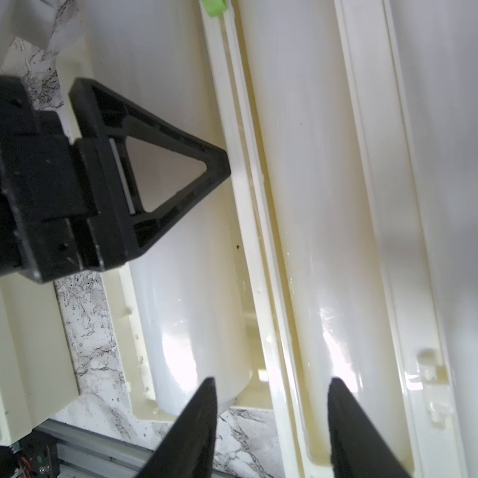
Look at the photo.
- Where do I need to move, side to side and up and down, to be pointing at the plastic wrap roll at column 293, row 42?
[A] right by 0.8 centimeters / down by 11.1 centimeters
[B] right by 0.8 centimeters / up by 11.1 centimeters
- [B] right by 0.8 centimeters / up by 11.1 centimeters
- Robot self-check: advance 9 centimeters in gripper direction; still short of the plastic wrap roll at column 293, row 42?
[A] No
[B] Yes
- [B] Yes
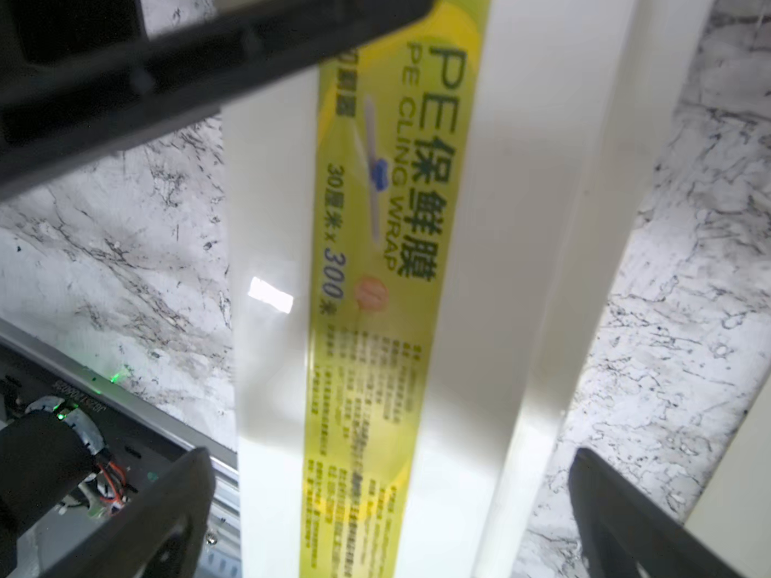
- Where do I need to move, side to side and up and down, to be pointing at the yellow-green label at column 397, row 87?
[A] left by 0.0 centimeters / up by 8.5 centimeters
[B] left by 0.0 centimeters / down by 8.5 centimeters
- [A] left by 0.0 centimeters / up by 8.5 centimeters
